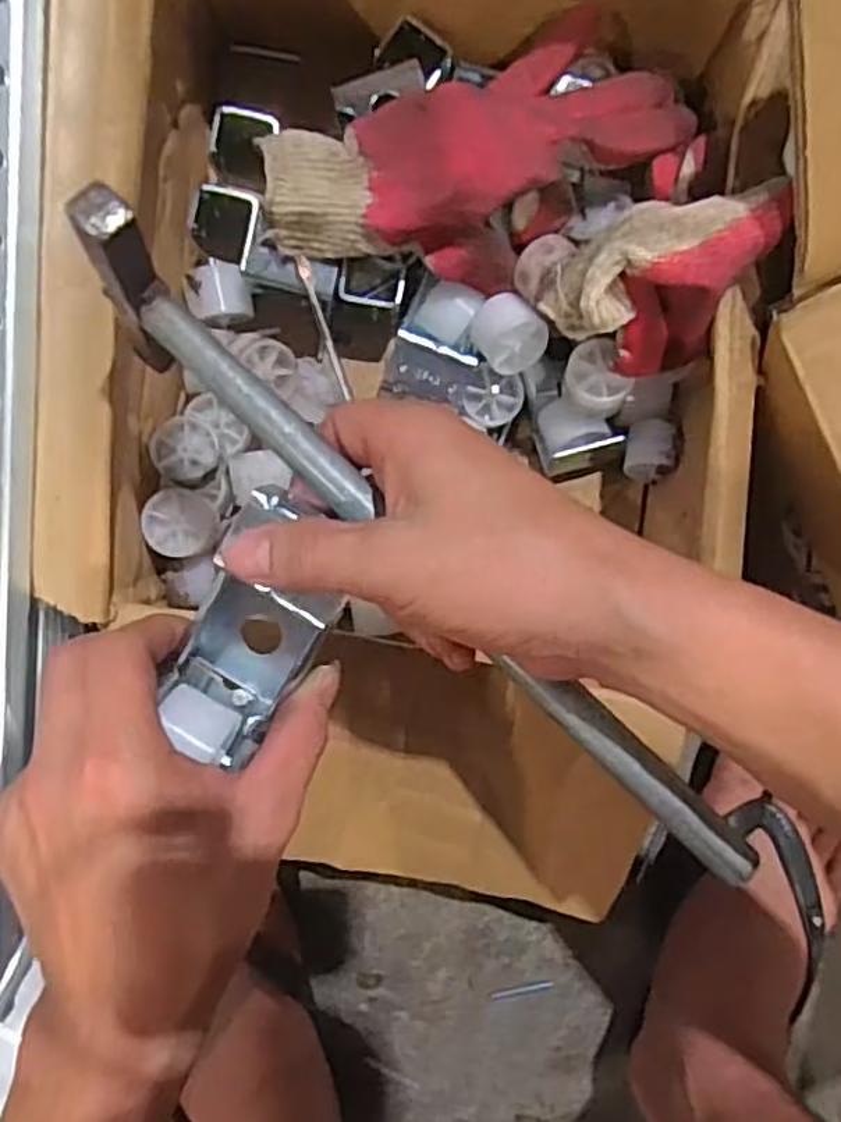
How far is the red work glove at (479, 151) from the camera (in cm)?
40.0
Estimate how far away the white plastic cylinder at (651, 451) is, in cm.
44.3
